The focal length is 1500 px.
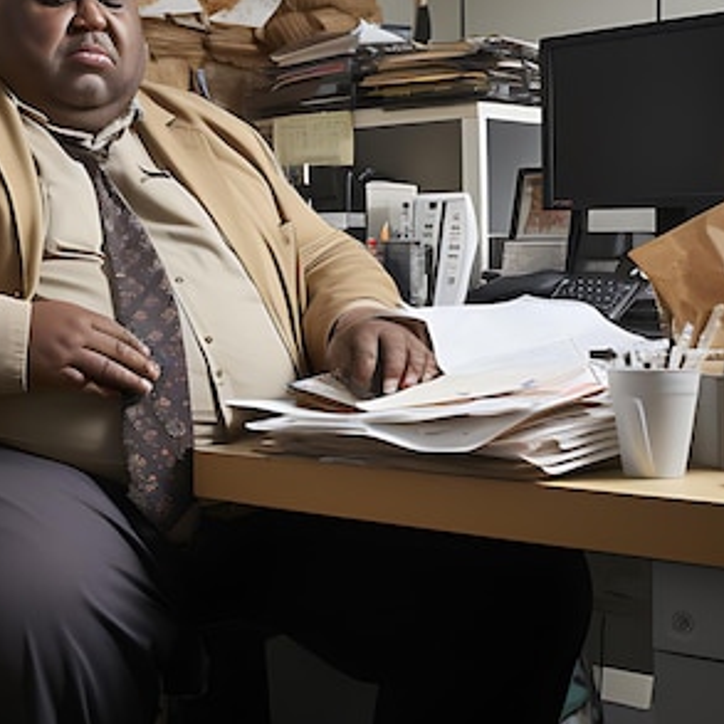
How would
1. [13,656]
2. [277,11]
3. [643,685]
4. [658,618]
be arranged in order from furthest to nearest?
[277,11] > [643,685] > [13,656] > [658,618]

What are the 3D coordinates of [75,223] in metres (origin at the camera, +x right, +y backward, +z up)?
(-0.33, -1.70, 0.16)

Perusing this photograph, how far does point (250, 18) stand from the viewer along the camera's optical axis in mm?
3793

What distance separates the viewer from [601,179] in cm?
267

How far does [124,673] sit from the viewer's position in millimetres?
1477

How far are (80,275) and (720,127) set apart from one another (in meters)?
1.23

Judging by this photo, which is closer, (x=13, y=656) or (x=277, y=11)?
(x=13, y=656)

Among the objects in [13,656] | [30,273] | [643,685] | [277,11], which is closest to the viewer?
[13,656]

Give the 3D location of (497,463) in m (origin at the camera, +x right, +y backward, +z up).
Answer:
(0.10, -1.19, -0.08)

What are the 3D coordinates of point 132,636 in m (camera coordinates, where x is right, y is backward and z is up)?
(-0.23, -1.49, -0.27)

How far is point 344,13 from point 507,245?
3.97 feet

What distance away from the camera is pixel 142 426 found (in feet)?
5.06

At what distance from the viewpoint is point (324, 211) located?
3.59 meters

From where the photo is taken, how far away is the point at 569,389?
1235 millimetres

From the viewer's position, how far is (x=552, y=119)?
2.73m

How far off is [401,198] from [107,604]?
175 centimetres

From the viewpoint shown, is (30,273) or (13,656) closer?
(13,656)

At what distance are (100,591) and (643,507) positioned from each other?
586mm

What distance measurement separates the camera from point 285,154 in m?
3.67

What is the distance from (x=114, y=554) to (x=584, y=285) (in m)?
1.22

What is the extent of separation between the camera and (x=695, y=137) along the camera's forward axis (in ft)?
8.24

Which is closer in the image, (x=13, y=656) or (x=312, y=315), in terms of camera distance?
(x=13, y=656)

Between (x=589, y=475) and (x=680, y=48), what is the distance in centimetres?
150
